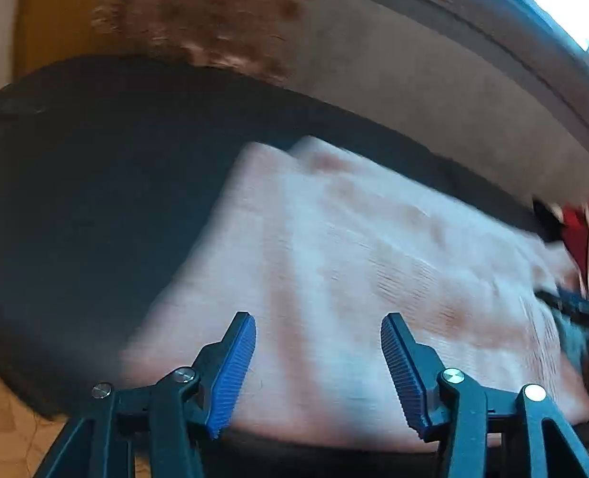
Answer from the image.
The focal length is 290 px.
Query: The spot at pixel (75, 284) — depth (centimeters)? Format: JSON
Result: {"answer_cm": 15.9}
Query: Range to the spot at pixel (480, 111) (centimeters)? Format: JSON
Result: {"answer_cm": 51.9}
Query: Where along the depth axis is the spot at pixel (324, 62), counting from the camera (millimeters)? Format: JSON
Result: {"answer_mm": 521}
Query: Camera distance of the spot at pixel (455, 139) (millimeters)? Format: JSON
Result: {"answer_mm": 582}
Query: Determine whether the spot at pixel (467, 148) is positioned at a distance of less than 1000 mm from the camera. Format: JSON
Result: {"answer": true}
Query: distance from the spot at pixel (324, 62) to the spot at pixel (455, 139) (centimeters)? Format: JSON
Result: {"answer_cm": 34.5}
